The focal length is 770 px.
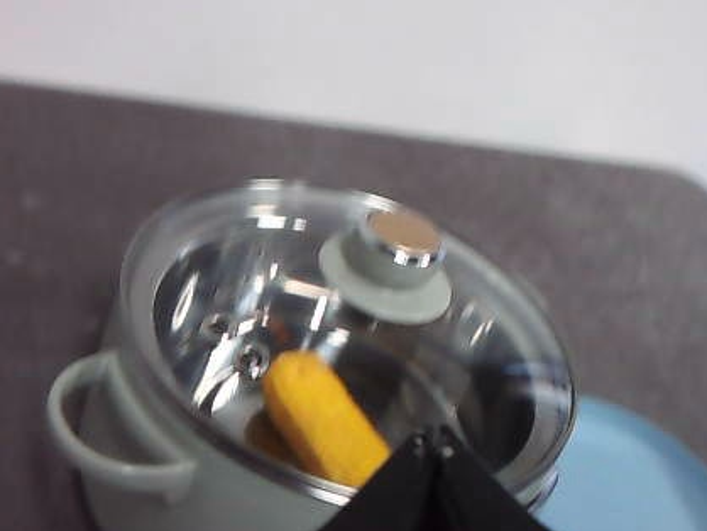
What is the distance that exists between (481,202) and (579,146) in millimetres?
304

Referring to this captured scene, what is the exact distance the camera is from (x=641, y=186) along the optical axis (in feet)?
3.462

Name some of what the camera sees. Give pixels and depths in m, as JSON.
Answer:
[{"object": "steamer", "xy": [202, 474], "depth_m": 0.314}, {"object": "corn", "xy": [322, 416], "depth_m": 0.403}]

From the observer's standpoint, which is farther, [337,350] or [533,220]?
[533,220]

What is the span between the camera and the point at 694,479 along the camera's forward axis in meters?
0.565

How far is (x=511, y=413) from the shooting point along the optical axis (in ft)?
1.445

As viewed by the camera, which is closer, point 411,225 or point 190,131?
point 411,225

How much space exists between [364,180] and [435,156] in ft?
0.462

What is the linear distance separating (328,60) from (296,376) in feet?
1.729

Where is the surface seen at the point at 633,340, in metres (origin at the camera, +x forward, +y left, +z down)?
(0.725, -0.272, 0.073)

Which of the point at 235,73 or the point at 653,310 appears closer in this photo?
the point at 653,310

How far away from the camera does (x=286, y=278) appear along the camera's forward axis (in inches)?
18.51

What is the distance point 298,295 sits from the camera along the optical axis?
47.4 centimetres

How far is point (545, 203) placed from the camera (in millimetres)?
908

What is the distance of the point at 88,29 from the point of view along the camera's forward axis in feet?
2.499

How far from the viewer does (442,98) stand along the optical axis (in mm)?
950

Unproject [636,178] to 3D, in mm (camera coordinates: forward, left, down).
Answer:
(1079, -407, -126)
